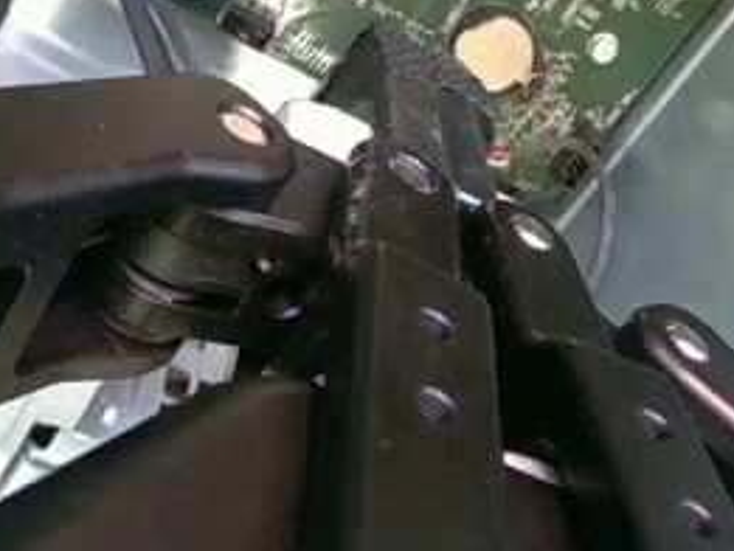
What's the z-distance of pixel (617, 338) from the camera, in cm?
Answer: Close to 12.6 centimeters.
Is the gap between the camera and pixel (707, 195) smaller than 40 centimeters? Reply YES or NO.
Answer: YES.
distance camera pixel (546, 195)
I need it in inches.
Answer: Roughly 11.7 inches.
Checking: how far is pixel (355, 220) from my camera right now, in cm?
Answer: Depth: 11.3 centimeters.
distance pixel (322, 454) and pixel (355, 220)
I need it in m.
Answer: Just about 0.038 meters.
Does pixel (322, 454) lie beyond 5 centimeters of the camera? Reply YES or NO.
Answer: YES.
